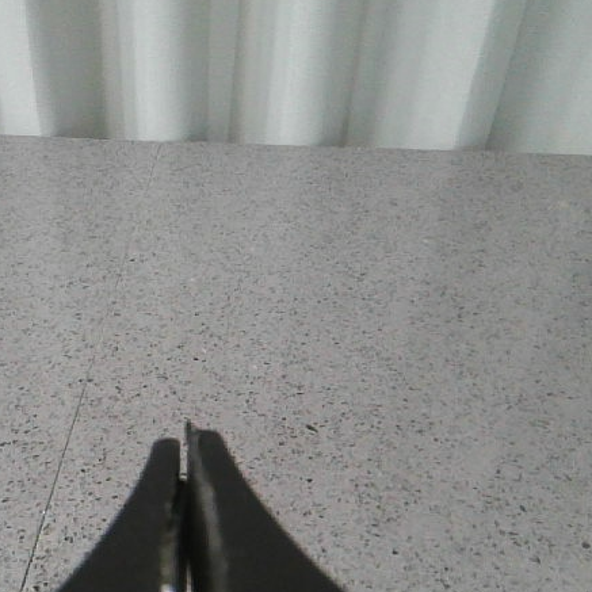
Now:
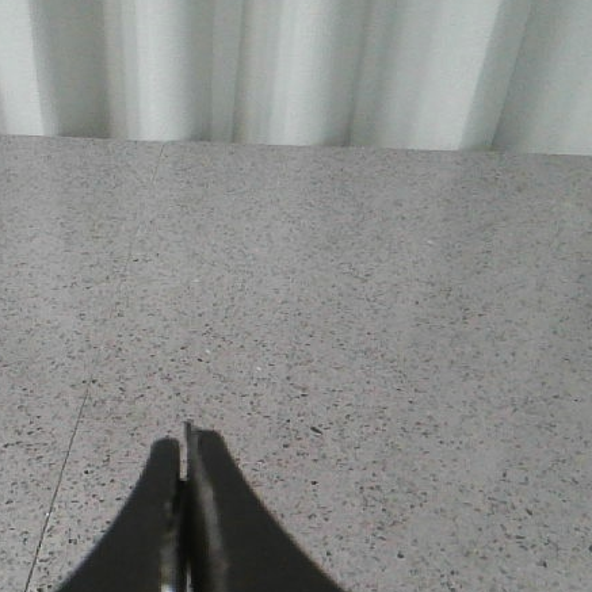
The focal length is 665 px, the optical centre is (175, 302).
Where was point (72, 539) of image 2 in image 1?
[68, 537]
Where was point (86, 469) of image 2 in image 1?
[82, 467]
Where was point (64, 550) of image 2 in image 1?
[60, 548]
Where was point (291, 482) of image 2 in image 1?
[287, 480]
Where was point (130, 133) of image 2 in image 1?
[127, 133]
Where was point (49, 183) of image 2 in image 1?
[46, 183]
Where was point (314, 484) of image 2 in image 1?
[310, 481]
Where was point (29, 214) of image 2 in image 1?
[25, 214]
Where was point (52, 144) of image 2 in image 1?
[48, 144]
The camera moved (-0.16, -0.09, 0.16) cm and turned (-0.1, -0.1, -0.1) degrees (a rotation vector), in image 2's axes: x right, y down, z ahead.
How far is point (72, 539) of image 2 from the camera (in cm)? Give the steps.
Match in image 1: (68, 537)
Lens distortion: small
Corrected for the turn = (68, 537) rotated by (0.1, 0.1, 0.1) degrees = (69, 535)
Parallax in y = 535 − 539 = -4 px, too small to triangulate
Estimated depth ≈ 29.3 cm
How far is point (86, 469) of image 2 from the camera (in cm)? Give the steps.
Match in image 1: (82, 467)
Lens distortion: small
Corrected for the turn = (82, 467) rotated by (0.1, 0.1, 0.1) degrees = (83, 466)
Parallax in x = 83 − 86 = -3 px, too small to triangulate
Estimated depth ≈ 32.3 cm
